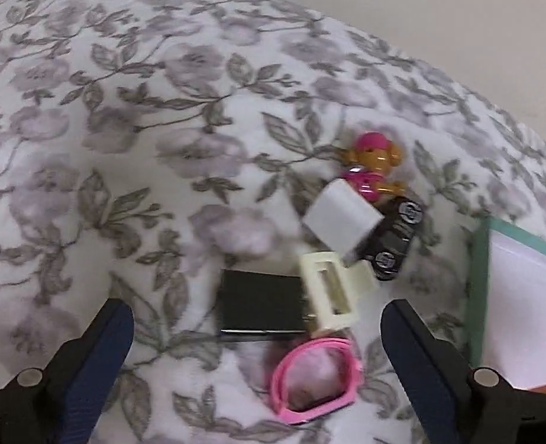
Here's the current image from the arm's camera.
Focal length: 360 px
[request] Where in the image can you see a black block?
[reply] (259, 303)
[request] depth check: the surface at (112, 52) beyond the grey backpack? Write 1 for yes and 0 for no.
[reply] I'd need a view that shows the grey backpack, and this one doesn't.
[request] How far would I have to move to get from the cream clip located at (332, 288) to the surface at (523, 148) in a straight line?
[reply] Estimated: 34.8 cm.
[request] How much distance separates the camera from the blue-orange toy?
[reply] There isn't a blue-orange toy in this view.
